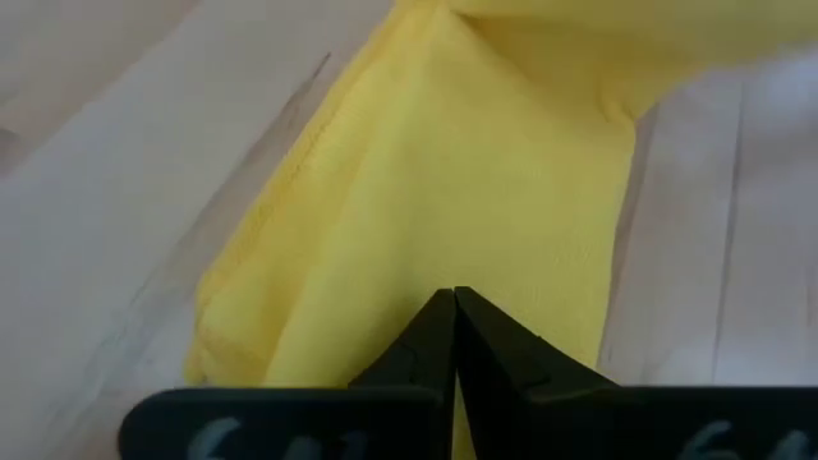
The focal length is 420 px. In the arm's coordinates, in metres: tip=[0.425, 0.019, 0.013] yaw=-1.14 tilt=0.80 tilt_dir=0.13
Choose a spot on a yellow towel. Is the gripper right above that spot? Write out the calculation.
Yellow towel: at (463, 230)
Where the gripper would land: (430, 319)
Gap right in the picture ≈ 0.008 m
Gap up in the picture ≈ 0.026 m
Picture right, in the arm's axes = (cos(yaw), sin(yaw)) = (cos(-1.14), sin(-1.14)) = (0.418, -0.909)
Picture up, in the arm's axes = (-sin(yaw), cos(yaw)) = (0.909, 0.418)
Move = gap right × picture right + gap up × picture up = 0.008 × (0.418, -0.909) + 0.026 × (0.909, 0.418) = (0.027, 0.004) m
Target = tip + move = (0.425, 0.019) + (0.027, 0.004) = (0.452, 0.023) m
Length of the move = √(0.027² + 0.004²) = 0.027 m
Lined up (within 0.02 m)? 0.027 ≥ 0.02, so no
